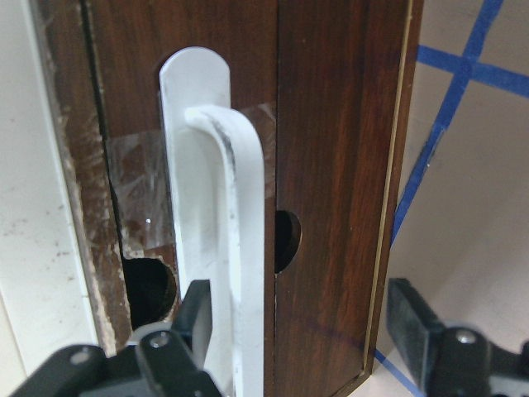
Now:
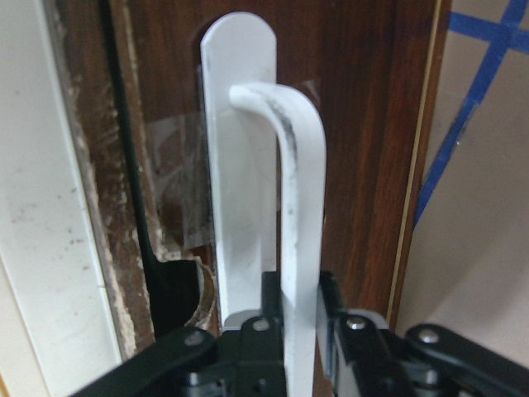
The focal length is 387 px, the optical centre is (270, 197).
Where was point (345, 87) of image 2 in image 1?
[318, 114]
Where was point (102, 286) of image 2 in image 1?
[85, 296]
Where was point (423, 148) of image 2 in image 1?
[397, 170]
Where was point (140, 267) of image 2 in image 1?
[122, 279]
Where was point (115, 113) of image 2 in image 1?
[99, 139]
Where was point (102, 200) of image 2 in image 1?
[86, 216]
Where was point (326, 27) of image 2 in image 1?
[297, 61]
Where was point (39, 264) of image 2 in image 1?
[27, 274]
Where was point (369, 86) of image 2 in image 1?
[340, 113]
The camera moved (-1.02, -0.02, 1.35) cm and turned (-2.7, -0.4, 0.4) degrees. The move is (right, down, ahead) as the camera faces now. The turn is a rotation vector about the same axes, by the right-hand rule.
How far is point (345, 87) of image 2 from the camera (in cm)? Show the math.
In image 1: (318, 114)
Lens distortion: small
With the camera's turn undone = (318, 114) rotated by (2.7, 0.4, -0.4) degrees = (321, 94)
Shift in x = 321 − 345 = -24 px
Pixels from centre = 321 − 270 = 51 px
Depth = (focal length × move right − pixels from centre × move ahead) / shift = (387 × (-1.02) − 51 × 1.35) / (-24) = (-394.74 − 68.85) / (-24) = -463.59 / (-24) = 19.3 cm
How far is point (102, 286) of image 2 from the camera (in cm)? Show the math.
In image 1: (85, 296)
Lens distortion: small
With the camera's turn undone = (85, 296) rotated by (2.7, 0.4, -0.4) degrees = (91, 278)
Shift in x = 91 − 102 = -11 px
Pixels from centre = 91 − 270 = -179 px
Depth = (focal length × move right − pixels from centre × move ahead) / shift = (387 × (-1.02) − (-179) × 1.35) / (-11) = (-394.74 − (-241.65)) / (-11) = -153.09 / (-11) = 13.9 cm
